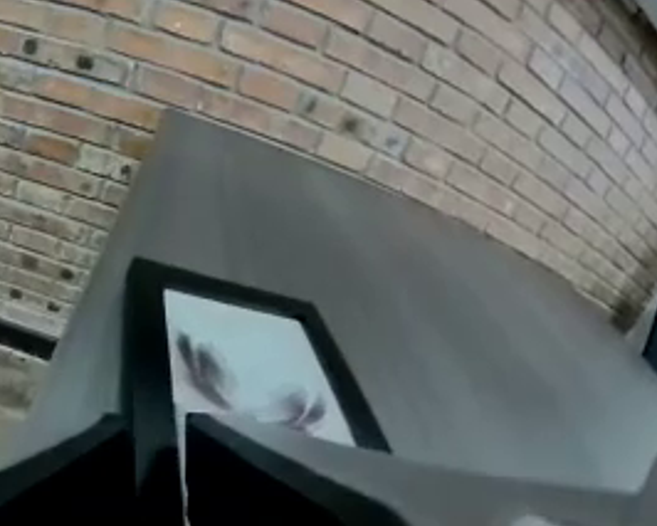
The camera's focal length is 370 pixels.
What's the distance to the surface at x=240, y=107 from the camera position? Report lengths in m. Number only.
0.66
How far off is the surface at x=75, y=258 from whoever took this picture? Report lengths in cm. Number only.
70
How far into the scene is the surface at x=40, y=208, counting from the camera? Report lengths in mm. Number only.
615
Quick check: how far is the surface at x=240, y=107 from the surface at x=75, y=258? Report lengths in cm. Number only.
50
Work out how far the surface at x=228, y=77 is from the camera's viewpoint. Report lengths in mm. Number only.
621
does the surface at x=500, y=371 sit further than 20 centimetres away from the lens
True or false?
True
